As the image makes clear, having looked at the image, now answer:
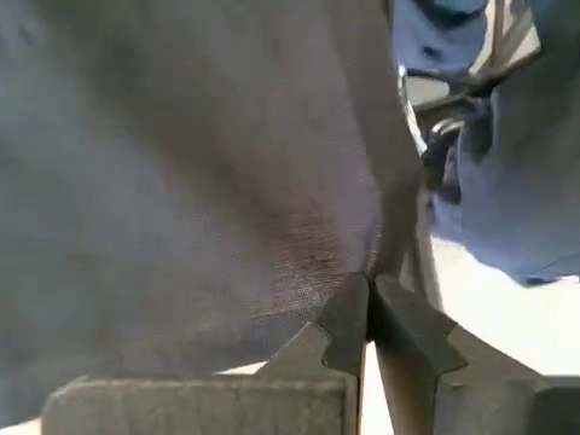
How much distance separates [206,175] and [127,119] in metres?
0.04

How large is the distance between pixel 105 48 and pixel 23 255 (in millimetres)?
89

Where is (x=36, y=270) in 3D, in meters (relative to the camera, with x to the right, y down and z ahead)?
(-0.100, 0.021, 0.166)

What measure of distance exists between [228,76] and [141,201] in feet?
0.20

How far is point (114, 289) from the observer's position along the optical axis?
0.538ft

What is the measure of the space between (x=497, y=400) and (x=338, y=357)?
2.6 cm

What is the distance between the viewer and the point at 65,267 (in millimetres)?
166

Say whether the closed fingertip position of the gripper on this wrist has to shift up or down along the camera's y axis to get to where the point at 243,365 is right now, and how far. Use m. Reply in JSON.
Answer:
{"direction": "down", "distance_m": 0.037}

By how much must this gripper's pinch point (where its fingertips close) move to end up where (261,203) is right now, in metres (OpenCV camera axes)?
(-0.032, -0.026, 0.050)

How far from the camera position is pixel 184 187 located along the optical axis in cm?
16.2

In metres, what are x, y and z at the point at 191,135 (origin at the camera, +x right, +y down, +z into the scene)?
(-0.040, -0.033, 0.164)

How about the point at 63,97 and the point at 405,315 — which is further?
the point at 63,97

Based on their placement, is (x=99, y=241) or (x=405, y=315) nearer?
(x=405, y=315)

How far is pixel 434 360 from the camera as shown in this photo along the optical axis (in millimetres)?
58

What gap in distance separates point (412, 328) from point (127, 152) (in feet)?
0.45

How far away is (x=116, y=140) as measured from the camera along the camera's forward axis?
16.4 cm

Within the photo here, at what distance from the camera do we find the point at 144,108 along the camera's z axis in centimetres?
16.6

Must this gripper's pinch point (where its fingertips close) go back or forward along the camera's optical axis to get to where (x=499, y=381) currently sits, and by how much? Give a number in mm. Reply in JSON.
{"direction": "back", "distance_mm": 69}

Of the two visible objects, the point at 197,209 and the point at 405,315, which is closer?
the point at 405,315

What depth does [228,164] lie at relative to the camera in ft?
0.53

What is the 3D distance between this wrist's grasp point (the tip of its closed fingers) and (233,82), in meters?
0.10

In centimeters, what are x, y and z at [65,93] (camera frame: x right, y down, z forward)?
(-8.9, -4.9, 16.5)

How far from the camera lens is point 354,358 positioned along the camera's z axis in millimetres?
60

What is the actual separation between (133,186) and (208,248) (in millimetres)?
40

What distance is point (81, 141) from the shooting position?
0.545 feet
